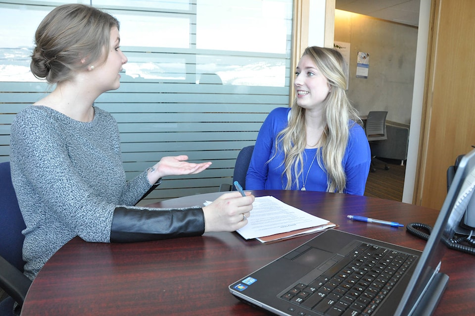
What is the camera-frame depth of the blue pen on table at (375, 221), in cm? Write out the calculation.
Edges: (346, 216), (404, 226)
Actual span parallel to the image plane ≈ 19.1 cm
Span in the image = √((404 − 346)² + (226 − 216)²) = 59 px
Focal length ≈ 360 px
Depth = focal length × actual span / span in the image = 360 × 19.1 / 59 = 116.5 cm
